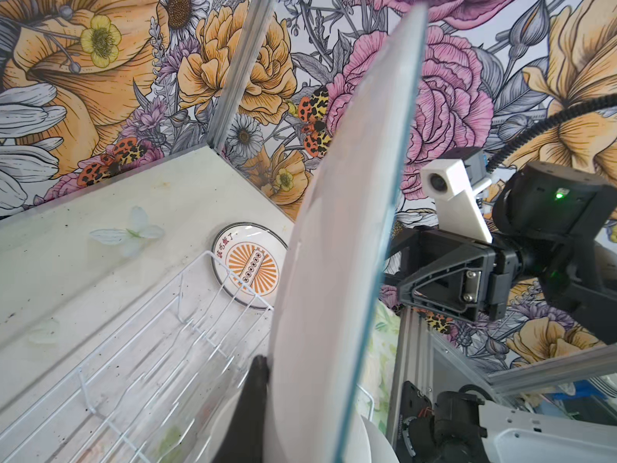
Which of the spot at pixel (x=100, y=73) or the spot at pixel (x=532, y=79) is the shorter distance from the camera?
the spot at pixel (x=100, y=73)
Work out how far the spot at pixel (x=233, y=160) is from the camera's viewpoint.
78.6 cm
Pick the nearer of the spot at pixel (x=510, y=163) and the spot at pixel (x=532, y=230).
the spot at pixel (x=532, y=230)
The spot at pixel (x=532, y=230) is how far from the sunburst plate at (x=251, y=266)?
44.0 cm
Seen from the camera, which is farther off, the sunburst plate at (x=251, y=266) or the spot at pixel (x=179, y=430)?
the sunburst plate at (x=251, y=266)
